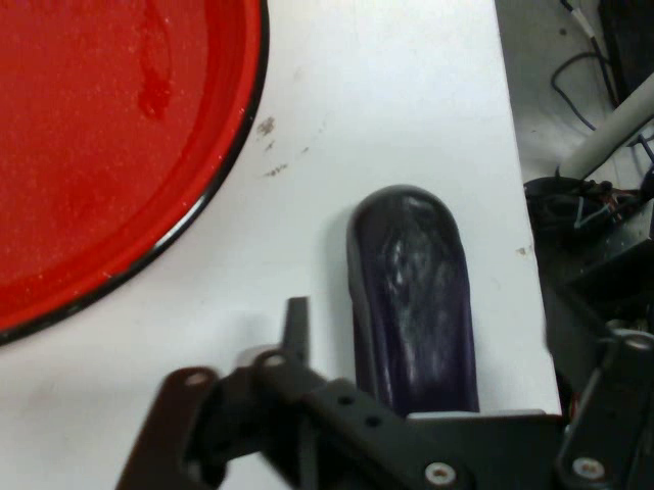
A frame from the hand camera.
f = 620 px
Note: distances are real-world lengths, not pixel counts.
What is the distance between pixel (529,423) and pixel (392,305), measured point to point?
Looks like 9.5 cm.
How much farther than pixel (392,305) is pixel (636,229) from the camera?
By about 47.9 cm.
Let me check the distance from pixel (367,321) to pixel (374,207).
approx 4.2 cm
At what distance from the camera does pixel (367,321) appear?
I'd say 21.1 cm.
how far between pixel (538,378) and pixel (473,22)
Best guess: 16.1 cm.
